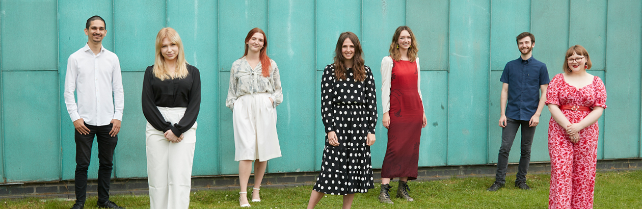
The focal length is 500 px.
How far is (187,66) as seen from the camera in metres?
4.29

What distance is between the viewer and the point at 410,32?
5.37 metres

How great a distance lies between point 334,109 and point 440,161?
128 inches

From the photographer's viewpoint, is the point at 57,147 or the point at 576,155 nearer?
the point at 576,155

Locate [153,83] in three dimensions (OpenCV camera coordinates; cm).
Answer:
(-137, -17, 407)

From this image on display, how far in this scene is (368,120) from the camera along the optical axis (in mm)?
4258

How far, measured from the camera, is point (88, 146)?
16.2ft

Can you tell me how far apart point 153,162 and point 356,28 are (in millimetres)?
3436

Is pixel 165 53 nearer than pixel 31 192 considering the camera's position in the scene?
Yes

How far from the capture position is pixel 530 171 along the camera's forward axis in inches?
287

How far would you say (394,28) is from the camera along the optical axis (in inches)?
264

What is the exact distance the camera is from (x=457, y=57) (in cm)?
690

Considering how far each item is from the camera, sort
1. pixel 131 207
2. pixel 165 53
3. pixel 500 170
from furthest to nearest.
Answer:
pixel 500 170, pixel 131 207, pixel 165 53

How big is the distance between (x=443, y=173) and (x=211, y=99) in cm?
335

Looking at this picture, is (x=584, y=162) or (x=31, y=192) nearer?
(x=584, y=162)

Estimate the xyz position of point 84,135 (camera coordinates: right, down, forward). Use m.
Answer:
(-2.32, 0.30, 4.89)

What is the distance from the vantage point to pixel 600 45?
24.3 ft

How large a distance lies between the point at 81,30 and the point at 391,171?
3877 millimetres

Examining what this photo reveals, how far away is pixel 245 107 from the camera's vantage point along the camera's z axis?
17.3ft

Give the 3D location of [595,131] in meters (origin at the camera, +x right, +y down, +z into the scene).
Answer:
(2.59, 0.25, 4.70)

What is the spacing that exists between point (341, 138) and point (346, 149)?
11cm

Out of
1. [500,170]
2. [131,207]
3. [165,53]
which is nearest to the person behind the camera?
[165,53]

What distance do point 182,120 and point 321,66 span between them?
2.74 metres
